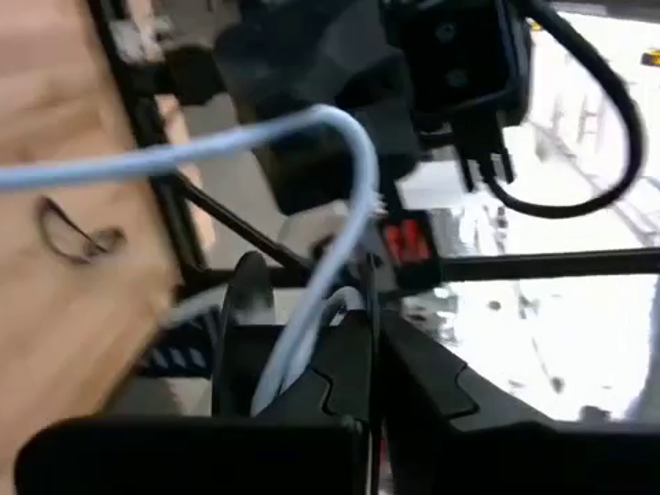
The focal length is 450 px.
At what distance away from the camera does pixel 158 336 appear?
0.74m

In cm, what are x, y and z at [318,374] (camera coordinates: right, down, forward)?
(-0.2, 2.0, 7.0)

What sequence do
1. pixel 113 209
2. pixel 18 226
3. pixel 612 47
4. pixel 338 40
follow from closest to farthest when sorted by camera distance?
pixel 338 40, pixel 18 226, pixel 113 209, pixel 612 47

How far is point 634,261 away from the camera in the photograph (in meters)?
0.70

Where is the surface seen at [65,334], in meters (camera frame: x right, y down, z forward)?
(-0.327, 0.108, 0.541)

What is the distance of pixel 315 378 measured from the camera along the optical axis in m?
0.07

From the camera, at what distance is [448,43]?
0.18 meters

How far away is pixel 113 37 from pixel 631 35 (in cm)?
388.2

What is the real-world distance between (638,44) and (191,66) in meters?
3.72

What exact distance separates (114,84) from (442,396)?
75.7cm

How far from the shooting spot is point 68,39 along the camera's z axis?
0.59 metres

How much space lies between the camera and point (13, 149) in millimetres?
490

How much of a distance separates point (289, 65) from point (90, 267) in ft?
1.80

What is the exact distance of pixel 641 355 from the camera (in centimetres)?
297.9

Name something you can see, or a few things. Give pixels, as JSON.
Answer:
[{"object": "glasses", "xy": [76, 234]}, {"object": "white cord", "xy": [290, 345]}]

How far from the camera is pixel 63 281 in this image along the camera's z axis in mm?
546

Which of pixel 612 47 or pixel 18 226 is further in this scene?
pixel 612 47
